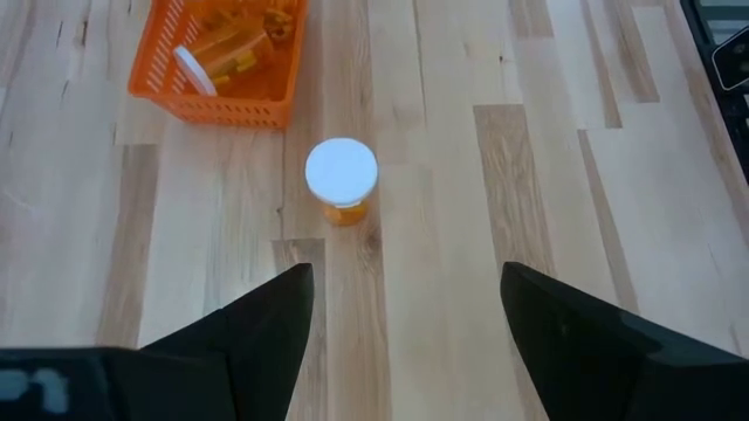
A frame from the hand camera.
Sorting detections by x descending, would the pill bottle at pixel 229,52 come after or before an object sitting exactly at the image centre?
=> After
Should a gripper that must stay clear of the pill bottle at pixel 229,52 avoid moving right from the white cap at pixel 342,161, as seen by the camera?
=> No
A curtain is lowered over the photo from its top edge. Which of the white cap at pixel 342,161 or the pill bottle at pixel 229,52 gets covered first?
=> The pill bottle
Suppose the image is mirrored so that its top and bottom trade places. Is the orange basket at pixel 159,83 then on the right or left side?
=> Left
Moving sideways at a steady speed, the orange basket at pixel 159,83 would exit the picture quickest by heading which way, right or left?
=> Left
If you crop this photo a little at a time from the bottom edge, which of the pill bottle at pixel 229,52 or the white cap at pixel 342,161 gets cut off first?
=> The white cap
